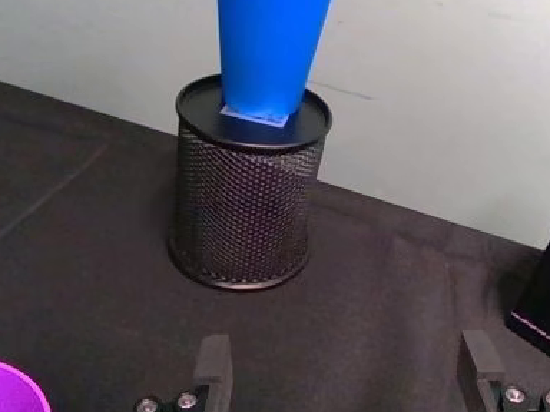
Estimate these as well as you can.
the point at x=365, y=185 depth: 730 mm
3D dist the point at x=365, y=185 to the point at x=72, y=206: 439 mm
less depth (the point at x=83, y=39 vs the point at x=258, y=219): The point at x=258, y=219
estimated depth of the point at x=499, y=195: 666 mm
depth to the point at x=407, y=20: 592 mm
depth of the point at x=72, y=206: 369 mm
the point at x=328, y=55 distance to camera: 648 mm
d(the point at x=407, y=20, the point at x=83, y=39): 448 mm
